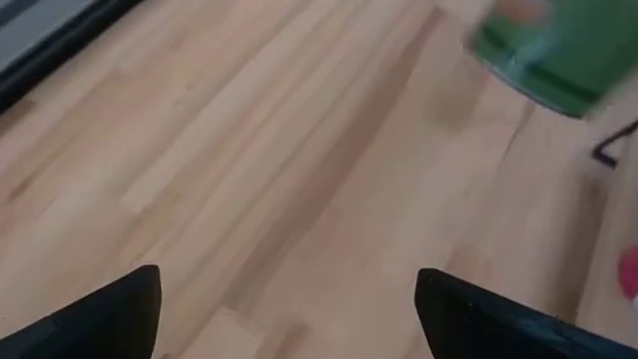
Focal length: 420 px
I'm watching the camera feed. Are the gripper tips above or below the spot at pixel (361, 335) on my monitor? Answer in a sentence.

In the picture, the gripper tips are above the spot at pixel (361, 335).

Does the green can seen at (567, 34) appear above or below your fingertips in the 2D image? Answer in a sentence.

The green can seen at (567, 34) appears above the fingertips in the 2D image.

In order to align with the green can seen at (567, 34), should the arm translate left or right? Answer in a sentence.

In this image, the green can seen at (567, 34) sits on the gripper's right.

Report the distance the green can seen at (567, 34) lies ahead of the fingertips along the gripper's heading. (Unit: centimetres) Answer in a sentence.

Depth-wise, along the approach, the green can seen at (567, 34) lies in front of the fingers by 9.1cm.

